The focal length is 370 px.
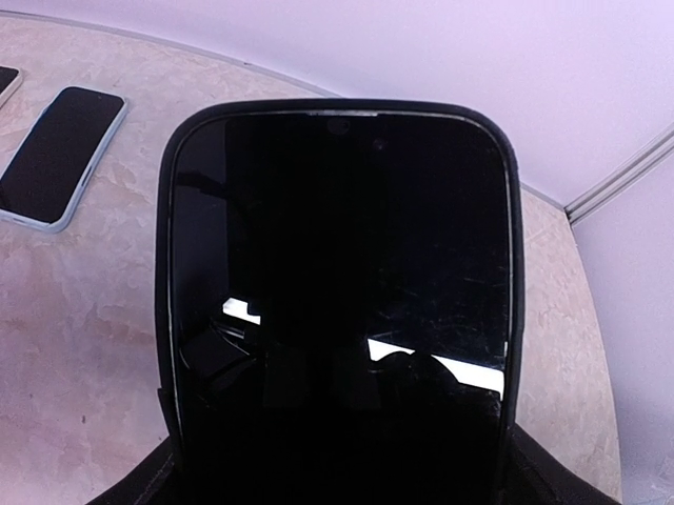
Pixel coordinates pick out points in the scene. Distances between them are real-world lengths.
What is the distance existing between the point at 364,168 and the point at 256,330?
38 millimetres

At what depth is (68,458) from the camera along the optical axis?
160 millimetres

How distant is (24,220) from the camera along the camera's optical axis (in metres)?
0.201

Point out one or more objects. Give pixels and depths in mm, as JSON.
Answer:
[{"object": "pale-cased spare phone", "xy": [62, 157], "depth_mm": 234}]

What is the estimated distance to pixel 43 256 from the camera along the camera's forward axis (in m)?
0.208

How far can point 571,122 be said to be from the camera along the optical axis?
0.478m

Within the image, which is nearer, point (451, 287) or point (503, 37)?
point (451, 287)

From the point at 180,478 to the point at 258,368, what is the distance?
33 millimetres

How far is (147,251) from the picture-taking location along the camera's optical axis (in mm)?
249

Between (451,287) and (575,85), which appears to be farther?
(575,85)

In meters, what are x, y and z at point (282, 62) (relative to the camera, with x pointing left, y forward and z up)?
(0.071, 0.432, 0.245)

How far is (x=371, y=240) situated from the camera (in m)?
0.070

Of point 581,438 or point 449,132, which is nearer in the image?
point 449,132

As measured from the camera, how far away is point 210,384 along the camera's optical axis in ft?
0.223

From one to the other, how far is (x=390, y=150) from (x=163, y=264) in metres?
0.052

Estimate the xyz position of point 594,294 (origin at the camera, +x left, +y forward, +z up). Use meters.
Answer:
(-0.478, 0.578, -0.076)

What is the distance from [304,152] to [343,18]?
0.398m

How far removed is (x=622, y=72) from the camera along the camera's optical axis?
38.2 centimetres
